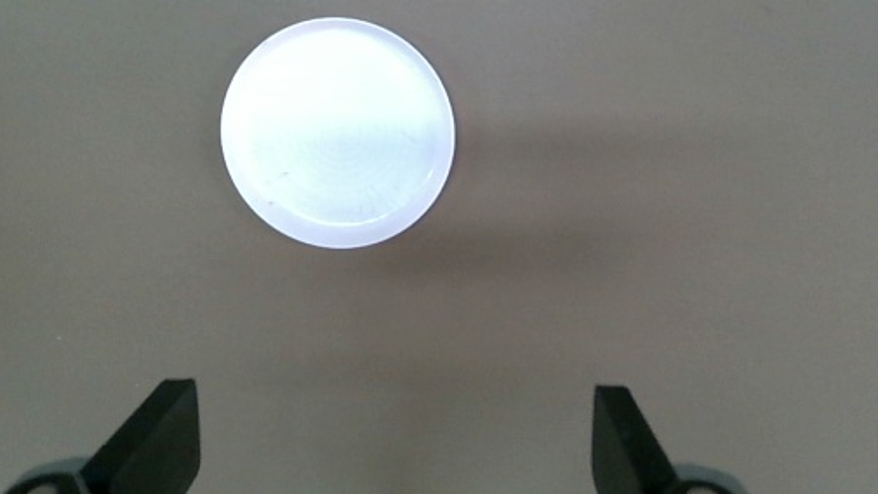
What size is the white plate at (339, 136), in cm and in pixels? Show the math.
True span ~ 18.4 cm
Edge pixels: (255, 51), (420, 216)
Apparent span = sqrt((420 - 255)**2 + (216 - 51)**2) = 233 px
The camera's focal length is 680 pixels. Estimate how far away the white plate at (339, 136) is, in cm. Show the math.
Distance from the camera = focal length * true span / apparent span = 680 * 18.4 / 233 = 53.7 cm
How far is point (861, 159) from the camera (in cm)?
55.2
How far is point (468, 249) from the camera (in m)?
0.569
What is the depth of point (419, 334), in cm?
58.3
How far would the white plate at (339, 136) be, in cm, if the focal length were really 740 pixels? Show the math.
Distance from the camera = focal length * true span / apparent span = 740 * 18.4 / 233 = 58.4 cm
